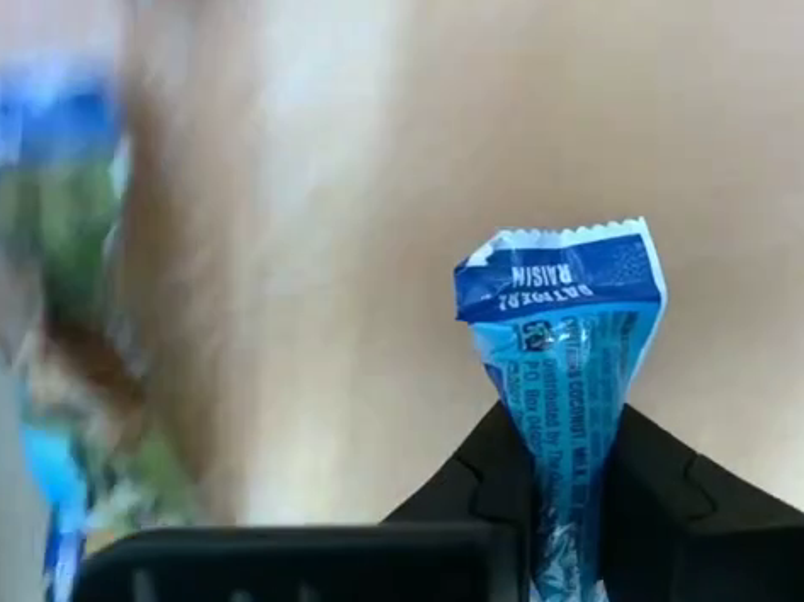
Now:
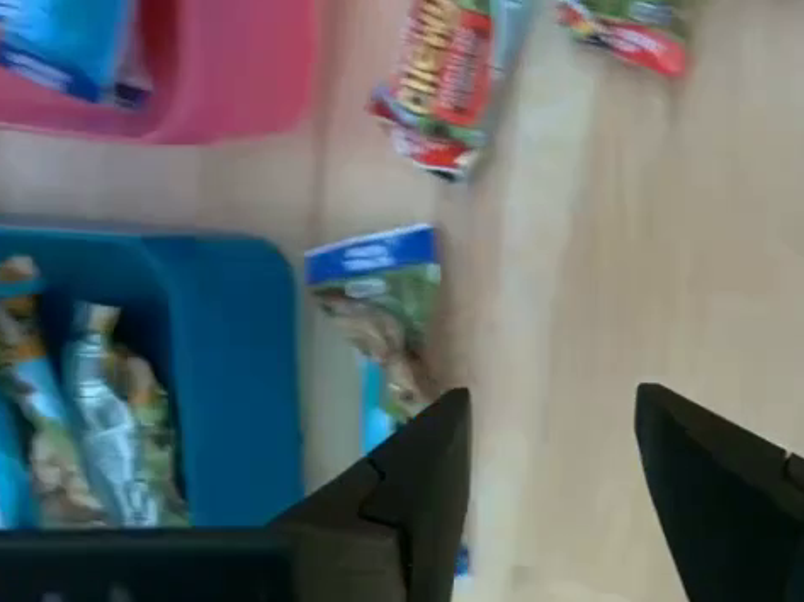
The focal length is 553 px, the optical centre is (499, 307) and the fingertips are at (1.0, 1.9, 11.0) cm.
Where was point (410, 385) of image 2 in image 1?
[74, 390]
